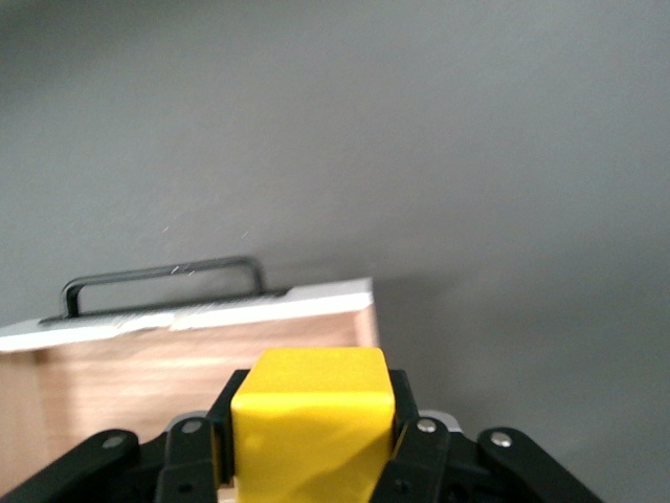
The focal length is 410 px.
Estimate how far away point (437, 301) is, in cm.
45.8
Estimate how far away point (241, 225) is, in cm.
46.3
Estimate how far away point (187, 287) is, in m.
0.472
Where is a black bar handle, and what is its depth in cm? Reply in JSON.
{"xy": [259, 282], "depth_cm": 32.4}
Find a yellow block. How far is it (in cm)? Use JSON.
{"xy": [312, 409], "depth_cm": 12.0}
